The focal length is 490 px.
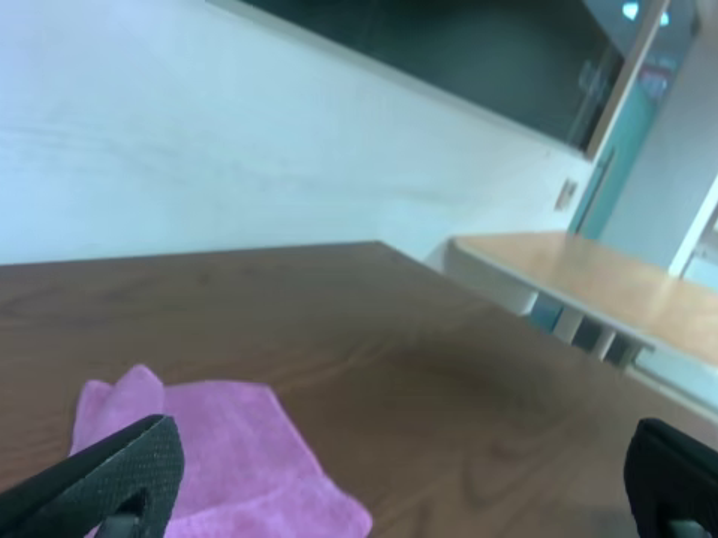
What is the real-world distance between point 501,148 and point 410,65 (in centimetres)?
54.4

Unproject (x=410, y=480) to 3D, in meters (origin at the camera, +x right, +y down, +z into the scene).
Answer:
(0.050, 0.203, 0.461)

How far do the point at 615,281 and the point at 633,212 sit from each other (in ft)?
4.83

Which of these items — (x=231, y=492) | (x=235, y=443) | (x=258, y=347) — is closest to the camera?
(x=231, y=492)

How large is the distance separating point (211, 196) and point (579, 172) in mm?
1749

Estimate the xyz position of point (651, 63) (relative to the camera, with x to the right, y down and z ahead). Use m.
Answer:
(1.428, -1.007, 2.243)

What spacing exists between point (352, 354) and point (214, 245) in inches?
13.64

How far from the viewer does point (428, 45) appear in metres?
1.06

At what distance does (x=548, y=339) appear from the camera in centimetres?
92.6

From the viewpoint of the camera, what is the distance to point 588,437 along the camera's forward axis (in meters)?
0.63

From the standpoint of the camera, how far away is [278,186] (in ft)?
2.96

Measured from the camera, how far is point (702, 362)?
994 mm

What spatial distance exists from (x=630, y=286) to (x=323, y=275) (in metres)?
1.12

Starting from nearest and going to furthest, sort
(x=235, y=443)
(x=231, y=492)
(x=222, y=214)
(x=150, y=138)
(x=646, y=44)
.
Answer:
(x=231, y=492), (x=235, y=443), (x=150, y=138), (x=222, y=214), (x=646, y=44)

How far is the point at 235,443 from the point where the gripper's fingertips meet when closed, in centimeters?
38.1

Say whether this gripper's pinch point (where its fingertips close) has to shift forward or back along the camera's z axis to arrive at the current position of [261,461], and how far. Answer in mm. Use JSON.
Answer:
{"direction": "forward", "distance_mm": 333}

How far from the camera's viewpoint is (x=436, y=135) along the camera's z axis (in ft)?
3.90

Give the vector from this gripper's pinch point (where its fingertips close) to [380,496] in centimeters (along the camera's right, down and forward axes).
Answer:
(1.3, 16.9, 33.6)

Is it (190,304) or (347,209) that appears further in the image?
(347,209)

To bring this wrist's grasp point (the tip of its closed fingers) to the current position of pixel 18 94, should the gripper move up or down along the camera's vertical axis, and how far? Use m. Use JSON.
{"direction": "up", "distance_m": 0.229}

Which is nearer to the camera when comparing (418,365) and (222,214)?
(418,365)

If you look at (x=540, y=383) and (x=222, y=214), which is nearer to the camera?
(x=540, y=383)

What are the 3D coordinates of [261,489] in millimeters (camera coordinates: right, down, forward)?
(-78, 178, 398)

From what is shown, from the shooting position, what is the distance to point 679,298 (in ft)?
5.12

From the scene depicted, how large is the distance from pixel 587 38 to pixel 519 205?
2.031ft

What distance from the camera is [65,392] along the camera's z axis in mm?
438

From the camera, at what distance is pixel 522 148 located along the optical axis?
1.58 m
